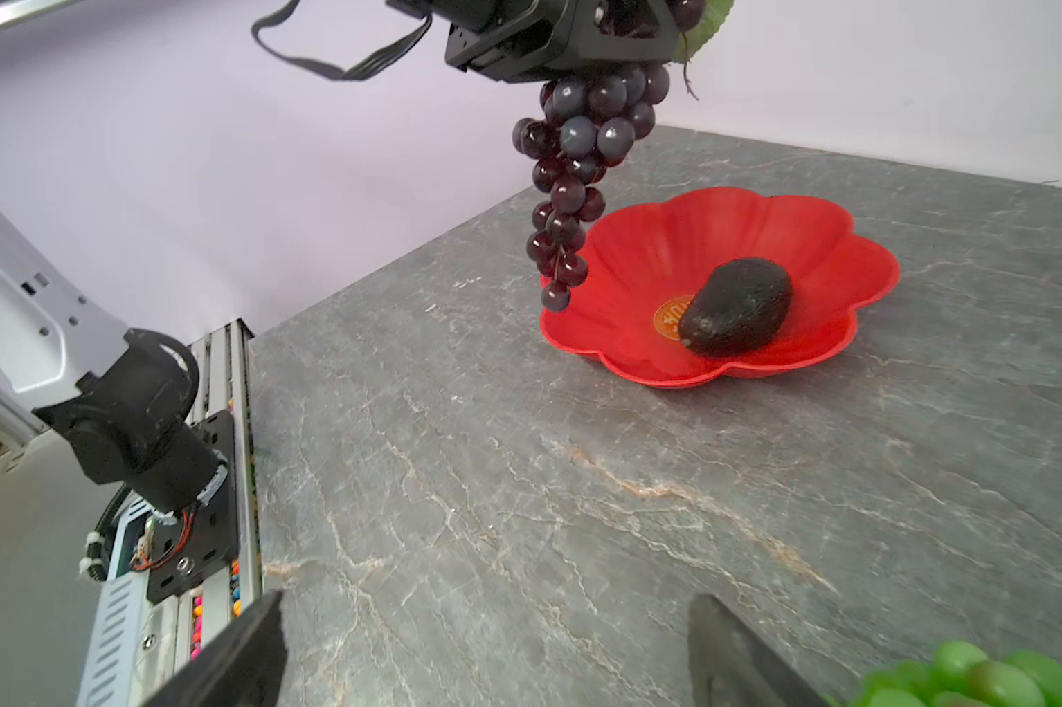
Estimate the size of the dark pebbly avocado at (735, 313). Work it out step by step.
Real size ≈ 8.0 cm
Opposite edges: (707, 356), (771, 261)
Size in pixels = √((771 - 707)² + (356 - 261)²) = 115 px
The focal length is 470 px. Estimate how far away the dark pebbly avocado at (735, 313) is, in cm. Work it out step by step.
Distance = focal length × real size / size in pixels = 470 × 8.0 / 115 = 32.7 cm
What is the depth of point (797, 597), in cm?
23.9
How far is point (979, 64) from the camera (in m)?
0.418
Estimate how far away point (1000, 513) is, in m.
0.238
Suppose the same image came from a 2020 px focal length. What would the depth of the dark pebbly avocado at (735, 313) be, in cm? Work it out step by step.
Distance = focal length × real size / size in pixels = 2020 × 8.0 / 115 = 140.5 cm
